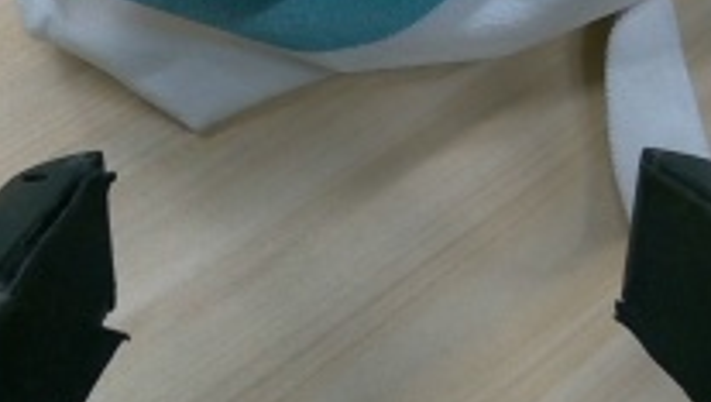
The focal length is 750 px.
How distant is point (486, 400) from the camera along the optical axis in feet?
0.567

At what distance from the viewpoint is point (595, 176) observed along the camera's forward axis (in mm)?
191

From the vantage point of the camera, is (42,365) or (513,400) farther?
(513,400)

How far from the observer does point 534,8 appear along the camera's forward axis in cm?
15.2

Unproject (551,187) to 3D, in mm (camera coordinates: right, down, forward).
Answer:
(48, -4, 189)

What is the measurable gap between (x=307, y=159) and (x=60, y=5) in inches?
2.72

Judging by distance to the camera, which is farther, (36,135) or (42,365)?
(36,135)

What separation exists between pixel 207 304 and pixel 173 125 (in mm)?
46

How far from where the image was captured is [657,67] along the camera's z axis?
7.67 inches

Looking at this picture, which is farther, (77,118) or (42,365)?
(77,118)

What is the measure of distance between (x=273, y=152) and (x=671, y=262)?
0.122 metres

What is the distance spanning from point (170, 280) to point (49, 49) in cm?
7.0

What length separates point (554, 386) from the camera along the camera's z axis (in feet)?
0.575

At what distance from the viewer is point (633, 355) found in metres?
0.179

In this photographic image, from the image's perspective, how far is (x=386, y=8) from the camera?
5.51 inches

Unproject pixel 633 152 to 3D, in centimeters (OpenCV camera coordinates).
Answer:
(6.9, -1.2, 18.8)

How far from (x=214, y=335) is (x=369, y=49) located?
0.074 meters

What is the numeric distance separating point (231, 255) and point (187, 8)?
6.9 centimetres

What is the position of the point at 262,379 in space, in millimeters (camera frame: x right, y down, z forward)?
(-21, 40, 170)

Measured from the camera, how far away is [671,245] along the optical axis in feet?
0.250

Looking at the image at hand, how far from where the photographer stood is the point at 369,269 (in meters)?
0.179
